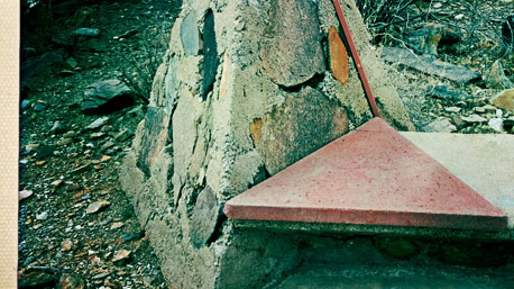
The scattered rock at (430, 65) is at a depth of 2.74 meters.
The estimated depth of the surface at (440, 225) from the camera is 1.55 meters.
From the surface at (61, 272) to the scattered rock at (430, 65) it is 1.47 meters.
